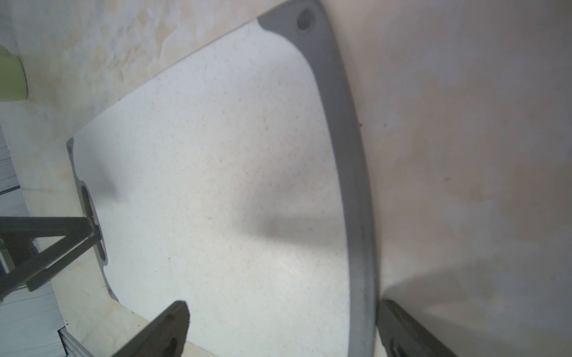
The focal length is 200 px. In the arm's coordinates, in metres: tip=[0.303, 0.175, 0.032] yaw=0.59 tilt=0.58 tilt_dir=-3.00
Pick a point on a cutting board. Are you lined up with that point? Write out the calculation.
Cutting board: at (216, 161)
Where the gripper would land: (300, 275)
Error right in the picture ≈ -0.058 m
Error up in the picture ≈ 0.054 m
Picture right, in the arm's axes = (cos(yaw), sin(yaw)) = (cos(0.59), sin(0.59)) = (0.831, 0.556)
Picture up, in the arm's axes = (-sin(yaw), cos(yaw)) = (-0.556, 0.831)
Move = error right × picture right + error up × picture up = -0.058 × (0.831, 0.556) + 0.054 × (-0.556, 0.831) = (-0.078, 0.013) m
Target = tip + move = (0.303, 0.175) + (-0.078, 0.013) = (0.225, 0.188) m
Distance to move = √((-0.078)² + 0.013²) = 0.079 m
Lined up (within 0.02 m)? 0.079 ≥ 0.02, so no
